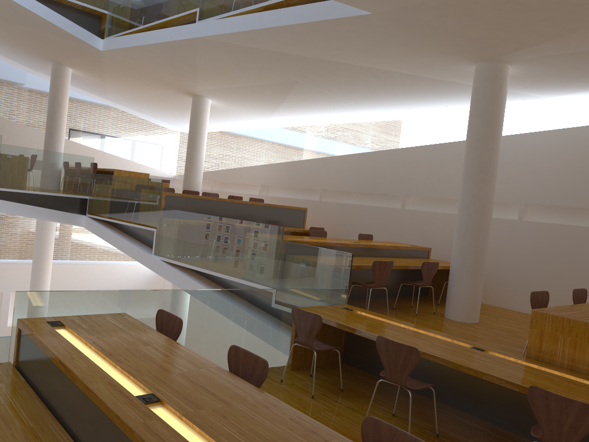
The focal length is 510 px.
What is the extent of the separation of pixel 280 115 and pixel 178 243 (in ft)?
17.0

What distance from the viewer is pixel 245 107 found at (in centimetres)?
1183

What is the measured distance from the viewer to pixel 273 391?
4.32 metres

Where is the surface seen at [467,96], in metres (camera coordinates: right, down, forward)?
(2.79, -1.99, 8.20)

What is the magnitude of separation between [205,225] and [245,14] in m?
2.93

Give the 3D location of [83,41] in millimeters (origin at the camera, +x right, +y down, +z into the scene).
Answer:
(-3985, -3387, 9642)

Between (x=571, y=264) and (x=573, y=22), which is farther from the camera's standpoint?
(x=571, y=264)

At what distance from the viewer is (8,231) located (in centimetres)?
1328

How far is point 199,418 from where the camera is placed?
225 centimetres

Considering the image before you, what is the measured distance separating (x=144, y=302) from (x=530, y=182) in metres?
6.14

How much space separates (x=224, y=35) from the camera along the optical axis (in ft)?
23.7

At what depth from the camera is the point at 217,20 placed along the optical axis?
23.8 ft

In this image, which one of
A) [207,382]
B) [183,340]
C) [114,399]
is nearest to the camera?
[114,399]

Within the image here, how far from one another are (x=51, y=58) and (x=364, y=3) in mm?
9135

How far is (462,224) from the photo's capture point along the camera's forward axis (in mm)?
6446

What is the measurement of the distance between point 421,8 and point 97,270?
12.4 m

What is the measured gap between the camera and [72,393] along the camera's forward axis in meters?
2.64

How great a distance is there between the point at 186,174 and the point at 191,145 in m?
0.67

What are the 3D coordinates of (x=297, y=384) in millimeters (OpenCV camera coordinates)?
(23, 1459, 4549)

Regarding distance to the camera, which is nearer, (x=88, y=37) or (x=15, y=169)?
(x=15, y=169)

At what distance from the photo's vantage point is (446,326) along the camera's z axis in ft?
19.8

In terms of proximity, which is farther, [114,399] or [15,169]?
[15,169]

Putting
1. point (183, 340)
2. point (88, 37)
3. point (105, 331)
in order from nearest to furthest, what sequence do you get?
point (105, 331) < point (183, 340) < point (88, 37)
